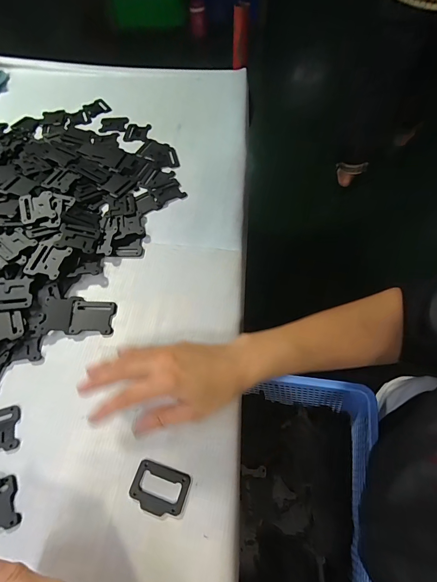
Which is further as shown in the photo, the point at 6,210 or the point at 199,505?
the point at 6,210

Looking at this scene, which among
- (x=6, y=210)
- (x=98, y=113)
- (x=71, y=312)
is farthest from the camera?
(x=98, y=113)

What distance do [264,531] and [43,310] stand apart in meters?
0.384

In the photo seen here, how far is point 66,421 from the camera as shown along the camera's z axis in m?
0.332

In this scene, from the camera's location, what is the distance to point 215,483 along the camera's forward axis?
0.302 metres

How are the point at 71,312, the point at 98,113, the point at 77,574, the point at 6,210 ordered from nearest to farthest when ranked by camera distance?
the point at 77,574, the point at 71,312, the point at 6,210, the point at 98,113

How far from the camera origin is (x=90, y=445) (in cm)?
31.8

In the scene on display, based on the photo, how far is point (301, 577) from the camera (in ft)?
1.180

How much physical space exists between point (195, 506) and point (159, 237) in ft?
1.076

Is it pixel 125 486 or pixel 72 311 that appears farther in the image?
pixel 72 311

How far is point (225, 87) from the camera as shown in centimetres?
68.5

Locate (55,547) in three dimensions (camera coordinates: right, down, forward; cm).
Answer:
(-14.5, 22.8, 28.0)

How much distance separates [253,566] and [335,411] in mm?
216

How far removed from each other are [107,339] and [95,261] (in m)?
0.115

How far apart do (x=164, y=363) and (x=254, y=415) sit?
21.9 cm

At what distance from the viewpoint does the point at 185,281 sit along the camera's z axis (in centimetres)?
41.8

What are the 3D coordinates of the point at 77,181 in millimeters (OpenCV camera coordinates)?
(-225, -174, 501)

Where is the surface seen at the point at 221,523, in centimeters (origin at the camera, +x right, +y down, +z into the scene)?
(0.3, 21.1, 28.5)

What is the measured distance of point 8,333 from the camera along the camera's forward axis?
36.4 cm

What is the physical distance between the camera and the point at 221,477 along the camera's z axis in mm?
305

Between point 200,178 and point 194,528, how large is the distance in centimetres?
47.1

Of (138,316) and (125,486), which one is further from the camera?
(138,316)

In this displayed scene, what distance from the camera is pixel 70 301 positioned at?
1.309ft
